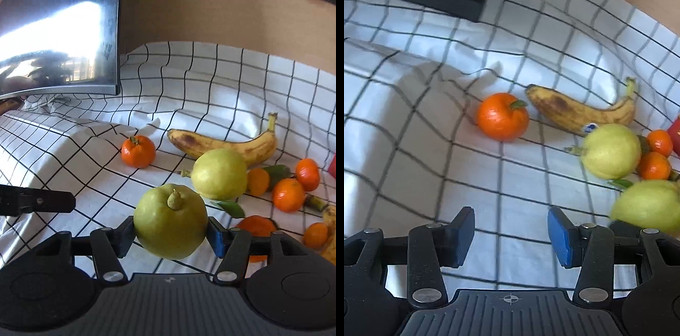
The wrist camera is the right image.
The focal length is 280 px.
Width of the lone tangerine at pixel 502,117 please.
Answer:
0.049 m.
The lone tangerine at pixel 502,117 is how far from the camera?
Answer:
0.252 m.
